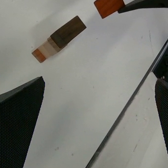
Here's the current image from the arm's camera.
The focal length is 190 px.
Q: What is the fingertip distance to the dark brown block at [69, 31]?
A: Roughly 0.219 meters.
